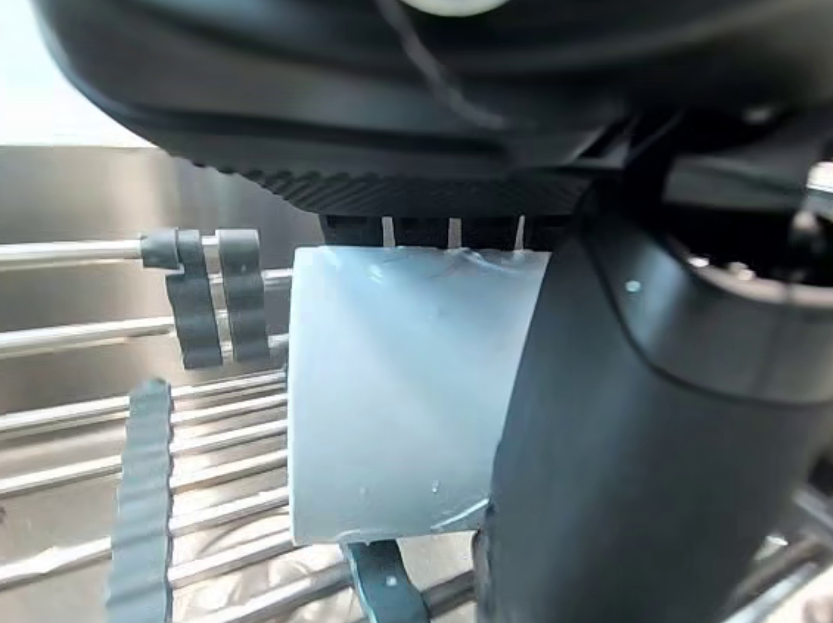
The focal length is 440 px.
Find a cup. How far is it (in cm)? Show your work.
Position in the image: (387, 389)
Edges: (409, 536), (419, 249)
Apparent size = √((419 − 409)² + (536 − 249)²) = 287 px
Physical size ≈ 5.8 cm
Distance from the camera = focal length × physical size / apparent size = 440 × 5.8 / 287 = 8.9 cm
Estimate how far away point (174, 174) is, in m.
0.287
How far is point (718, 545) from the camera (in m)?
0.055
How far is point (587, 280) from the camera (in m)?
0.056
